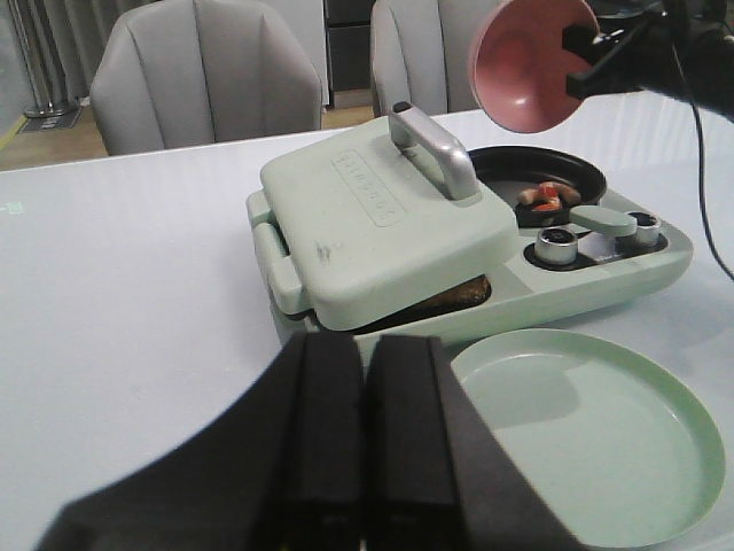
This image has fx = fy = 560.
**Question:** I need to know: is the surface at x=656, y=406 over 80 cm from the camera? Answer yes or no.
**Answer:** no

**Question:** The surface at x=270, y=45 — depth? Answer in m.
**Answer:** Maybe 1.266 m.

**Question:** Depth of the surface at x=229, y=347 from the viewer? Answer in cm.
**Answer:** 48.8 cm, roughly.

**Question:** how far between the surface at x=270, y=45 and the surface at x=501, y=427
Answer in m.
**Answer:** I'd say 1.093 m.

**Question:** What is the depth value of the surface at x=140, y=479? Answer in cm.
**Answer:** I'd say 6.8 cm.

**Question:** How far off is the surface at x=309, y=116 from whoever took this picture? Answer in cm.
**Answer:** 127.6 cm or so.

